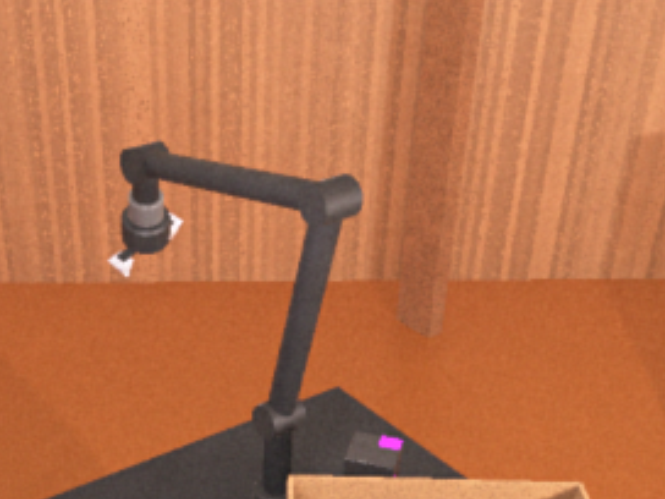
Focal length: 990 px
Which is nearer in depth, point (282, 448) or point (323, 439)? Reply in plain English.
Point (282, 448) is nearer.
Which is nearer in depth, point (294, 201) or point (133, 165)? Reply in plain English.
Point (294, 201) is nearer.
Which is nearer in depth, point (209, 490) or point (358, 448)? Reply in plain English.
Point (358, 448) is nearer.
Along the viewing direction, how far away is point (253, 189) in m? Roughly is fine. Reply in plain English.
Estimated at 1.3 meters.
